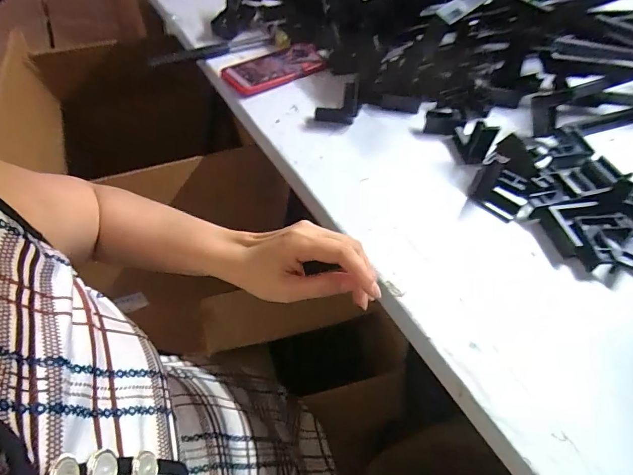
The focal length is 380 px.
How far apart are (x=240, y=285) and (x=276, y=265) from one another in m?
0.06

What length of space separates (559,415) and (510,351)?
0.190ft

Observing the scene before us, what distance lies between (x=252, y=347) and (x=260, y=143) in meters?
0.43

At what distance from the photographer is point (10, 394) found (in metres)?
0.19

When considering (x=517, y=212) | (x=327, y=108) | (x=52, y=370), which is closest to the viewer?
(x=52, y=370)

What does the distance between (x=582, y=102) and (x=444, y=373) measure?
1.577 ft

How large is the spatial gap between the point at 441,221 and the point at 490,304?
4.33 inches

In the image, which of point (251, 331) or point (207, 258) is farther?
point (251, 331)

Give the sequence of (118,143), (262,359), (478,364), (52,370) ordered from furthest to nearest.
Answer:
1. (118,143)
2. (262,359)
3. (478,364)
4. (52,370)

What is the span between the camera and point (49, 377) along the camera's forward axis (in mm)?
217

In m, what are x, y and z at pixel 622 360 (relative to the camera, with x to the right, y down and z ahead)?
(0.276, 0.111, 0.346)

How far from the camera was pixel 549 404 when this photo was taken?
1.028ft

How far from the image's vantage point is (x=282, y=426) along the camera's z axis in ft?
1.75

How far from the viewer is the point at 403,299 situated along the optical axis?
1.209 feet

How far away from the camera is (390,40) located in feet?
1.84

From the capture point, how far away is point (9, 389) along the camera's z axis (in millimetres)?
195

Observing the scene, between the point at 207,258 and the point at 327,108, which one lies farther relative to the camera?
the point at 327,108

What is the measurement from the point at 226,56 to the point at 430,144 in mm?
386

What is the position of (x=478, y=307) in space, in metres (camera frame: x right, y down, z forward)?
(0.156, 0.068, 0.369)

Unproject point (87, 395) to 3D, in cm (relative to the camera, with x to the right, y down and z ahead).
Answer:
(-14.5, 10.0, 24.2)

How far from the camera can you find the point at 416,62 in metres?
0.58

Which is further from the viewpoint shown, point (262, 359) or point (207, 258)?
point (262, 359)

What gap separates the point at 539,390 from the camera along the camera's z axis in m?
0.32
